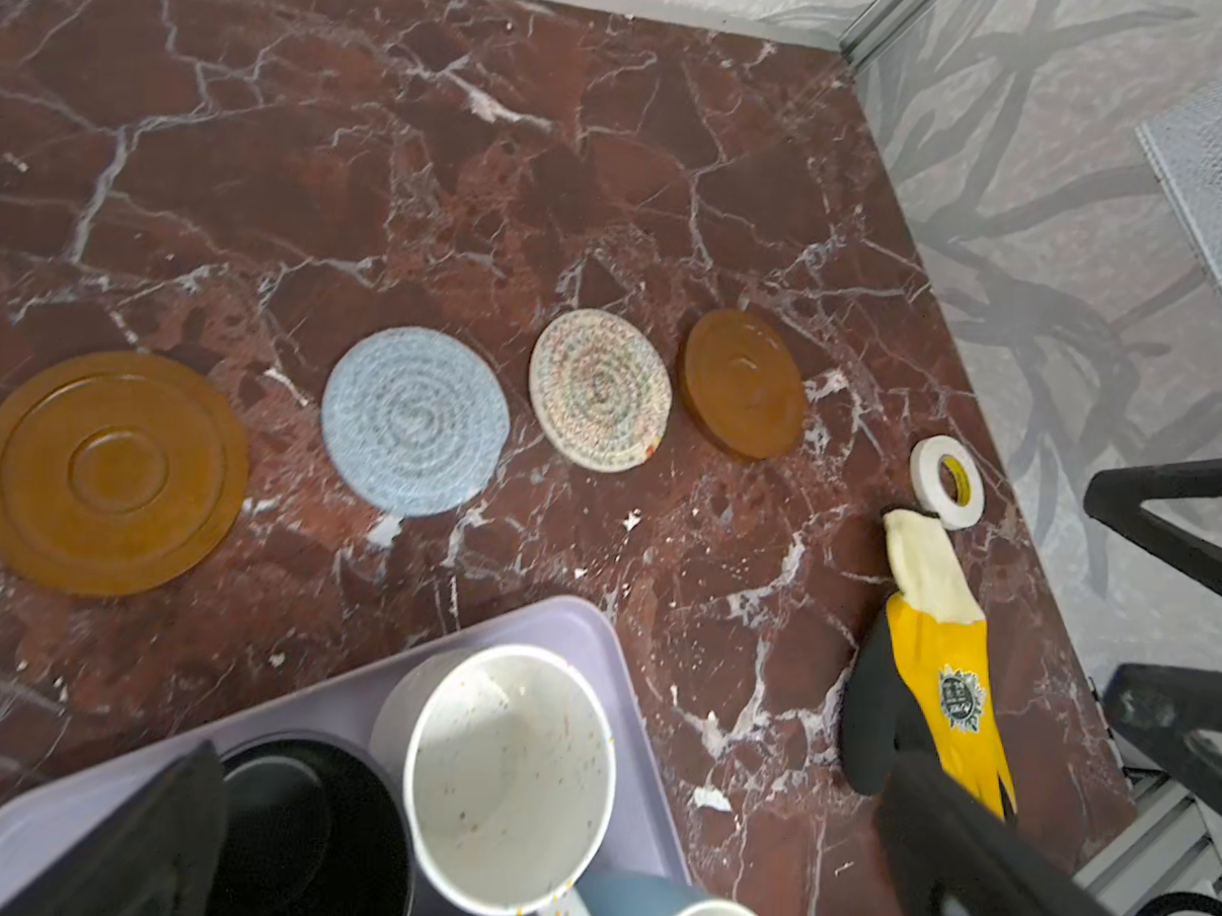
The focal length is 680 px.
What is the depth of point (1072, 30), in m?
0.603
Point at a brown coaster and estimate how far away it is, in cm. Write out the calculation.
Pixel: (110, 464)
Opposite edges: (109, 352), (109, 595)
Span in pixels = 595 - 352 = 243 px
Actual span ≈ 10.7 cm
Distance = focal length × actual span / span in pixels = 680 × 10.7 / 243 = 29.9 cm
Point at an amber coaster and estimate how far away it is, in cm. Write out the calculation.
Pixel: (739, 367)
Opposite edges: (707, 315), (777, 455)
Span in pixels = √((777 - 707)² + (455 - 315)²) = 157 px
Actual span ≈ 10.9 cm
Distance = focal length × actual span / span in pixels = 680 × 10.9 / 157 = 47.2 cm
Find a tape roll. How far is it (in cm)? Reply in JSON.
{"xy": [941, 460], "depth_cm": 57.3}
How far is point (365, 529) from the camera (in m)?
0.368
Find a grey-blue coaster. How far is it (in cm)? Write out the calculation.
Pixel: (414, 400)
Opposite edges: (373, 336), (457, 504)
Span in pixels = √((457 - 373)² + (504 - 336)²) = 188 px
Actual span ≈ 10.3 cm
Distance = focal length × actual span / span in pixels = 680 × 10.3 / 188 = 37.3 cm
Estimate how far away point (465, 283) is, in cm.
44.0
